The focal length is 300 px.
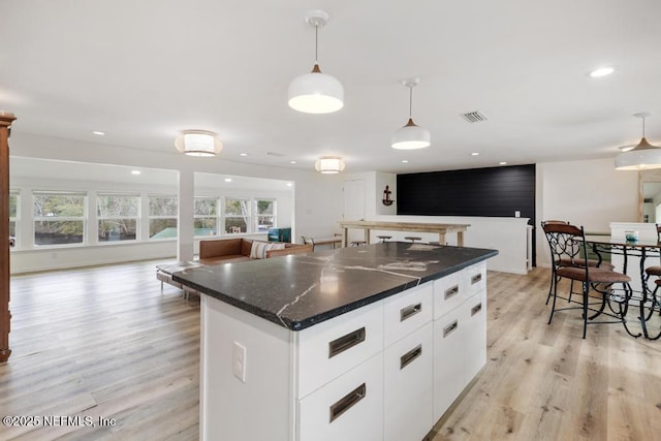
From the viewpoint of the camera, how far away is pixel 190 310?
385cm

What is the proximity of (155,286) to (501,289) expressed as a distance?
565 cm

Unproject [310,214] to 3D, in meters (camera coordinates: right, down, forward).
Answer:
(-0.54, -0.17, 8.12)

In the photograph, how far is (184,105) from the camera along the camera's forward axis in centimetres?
303

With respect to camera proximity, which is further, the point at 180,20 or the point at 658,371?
the point at 658,371

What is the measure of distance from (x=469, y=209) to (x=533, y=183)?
1.48m

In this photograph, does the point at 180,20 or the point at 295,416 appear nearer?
the point at 295,416

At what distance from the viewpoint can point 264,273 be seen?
162cm

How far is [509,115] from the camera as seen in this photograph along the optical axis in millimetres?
3301

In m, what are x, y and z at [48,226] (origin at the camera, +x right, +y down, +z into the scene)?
(-6.29, 0.14, 6.77)

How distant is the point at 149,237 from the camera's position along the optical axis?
328 inches

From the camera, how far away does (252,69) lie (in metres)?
2.26

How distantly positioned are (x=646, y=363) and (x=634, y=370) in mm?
228

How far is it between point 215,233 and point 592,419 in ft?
30.3

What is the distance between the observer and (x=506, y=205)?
7176mm

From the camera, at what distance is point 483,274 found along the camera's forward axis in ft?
7.59

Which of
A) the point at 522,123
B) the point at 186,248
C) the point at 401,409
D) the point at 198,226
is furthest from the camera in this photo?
the point at 198,226

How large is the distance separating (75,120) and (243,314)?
12.8 feet

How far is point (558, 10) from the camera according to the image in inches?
61.2

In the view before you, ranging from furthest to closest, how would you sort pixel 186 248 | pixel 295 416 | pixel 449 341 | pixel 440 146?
pixel 186 248 → pixel 440 146 → pixel 449 341 → pixel 295 416

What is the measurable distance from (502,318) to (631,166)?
237 cm

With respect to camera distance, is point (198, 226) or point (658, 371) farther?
point (198, 226)

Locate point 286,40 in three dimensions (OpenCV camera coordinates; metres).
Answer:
(-0.27, -1.10, 1.86)
